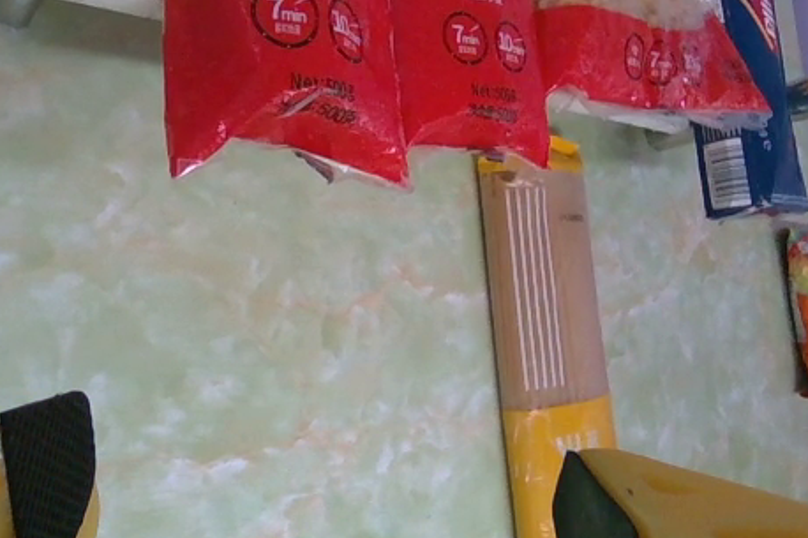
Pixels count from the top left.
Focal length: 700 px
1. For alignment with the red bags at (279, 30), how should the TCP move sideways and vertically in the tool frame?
Left: 1.6 cm; up: 2.4 cm.
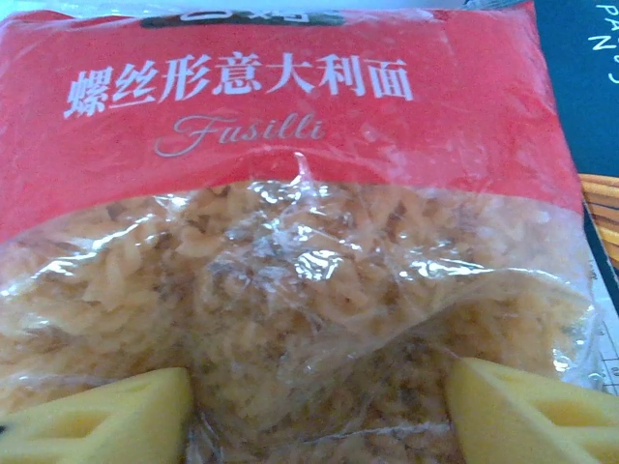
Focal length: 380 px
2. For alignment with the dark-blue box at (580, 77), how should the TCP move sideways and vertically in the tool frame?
Right: 8.6 cm; up: 6.7 cm.
